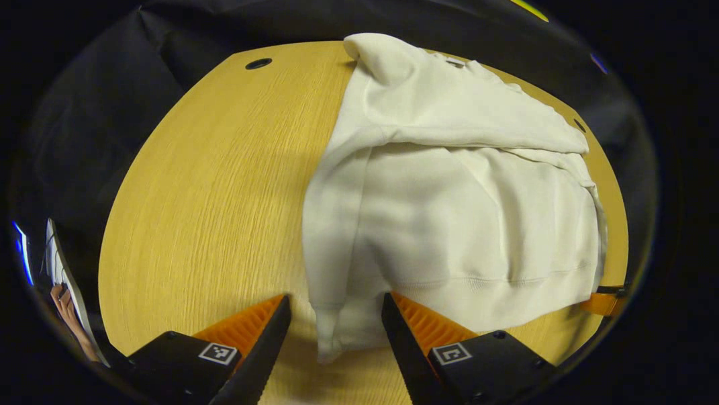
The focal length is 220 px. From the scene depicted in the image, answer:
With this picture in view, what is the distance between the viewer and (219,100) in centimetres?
23.2

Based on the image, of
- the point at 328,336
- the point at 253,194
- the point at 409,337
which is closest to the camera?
the point at 409,337

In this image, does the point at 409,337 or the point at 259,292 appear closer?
the point at 409,337

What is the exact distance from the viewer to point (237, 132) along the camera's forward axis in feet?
0.662

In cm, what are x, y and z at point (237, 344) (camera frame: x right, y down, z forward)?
(-5.4, 7.3, 6.5)

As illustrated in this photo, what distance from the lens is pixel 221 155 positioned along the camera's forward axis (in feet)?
0.618

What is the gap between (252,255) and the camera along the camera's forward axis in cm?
15.1

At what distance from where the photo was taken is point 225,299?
133mm

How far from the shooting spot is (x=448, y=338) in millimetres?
76

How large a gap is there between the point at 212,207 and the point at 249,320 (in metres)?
0.127

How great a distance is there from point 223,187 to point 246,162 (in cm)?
3.6

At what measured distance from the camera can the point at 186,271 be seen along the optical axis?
138 mm

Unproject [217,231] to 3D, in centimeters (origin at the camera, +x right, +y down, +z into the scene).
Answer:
(-12.4, 2.7, 15.6)

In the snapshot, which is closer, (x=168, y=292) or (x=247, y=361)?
(x=247, y=361)

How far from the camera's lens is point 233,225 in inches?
6.28

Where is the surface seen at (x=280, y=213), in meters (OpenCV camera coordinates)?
(-0.065, 0.010, 0.166)

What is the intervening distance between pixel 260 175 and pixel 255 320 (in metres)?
0.139

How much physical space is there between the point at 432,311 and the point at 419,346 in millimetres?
38

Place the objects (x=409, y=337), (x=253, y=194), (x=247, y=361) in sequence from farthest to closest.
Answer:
(x=253, y=194) > (x=409, y=337) > (x=247, y=361)

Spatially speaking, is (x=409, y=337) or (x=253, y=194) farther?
(x=253, y=194)

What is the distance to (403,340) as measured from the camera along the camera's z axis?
0.298ft

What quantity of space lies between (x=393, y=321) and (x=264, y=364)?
0.081 metres

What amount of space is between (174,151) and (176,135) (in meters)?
0.040
